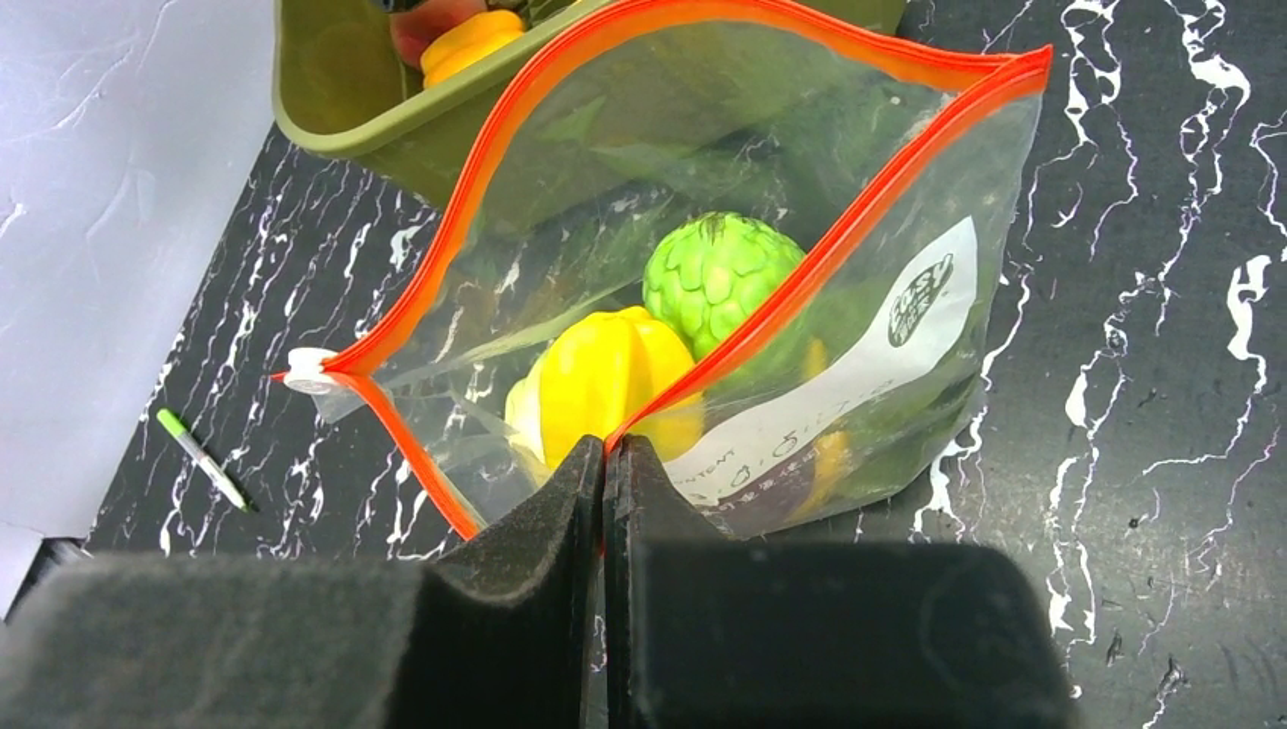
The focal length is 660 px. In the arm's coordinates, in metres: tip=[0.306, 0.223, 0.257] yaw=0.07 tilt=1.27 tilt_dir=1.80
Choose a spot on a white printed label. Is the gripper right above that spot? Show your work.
White printed label: pixel (762, 436)
Spot straight below the gripper: (815, 542)
Error right in the image ≈ 0.028 m, ignoring height (the point only appears left of the landing spot because of the viewpoint)
Error up in the image ≈ 0.005 m
Image right, in the arm's axes = (cos(yaw), sin(yaw)) = (cos(0.07), sin(0.07)) = (0.998, 0.070)
Image up, in the arm's axes = (-sin(yaw), cos(yaw)) = (-0.070, 0.998)
Move = error right × image right + error up × image up = 0.028 × (0.998, 0.070) + 0.005 × (-0.070, 0.998) = (0.028, 0.007) m
Target = tip + move = (0.306, 0.223) + (0.028, 0.007) = (0.334, 0.230) m
Length of the move = √(0.028² + 0.007²) = 0.029 m
Lined up (within 0.02 m)? 0.029 ≥ 0.02, so no
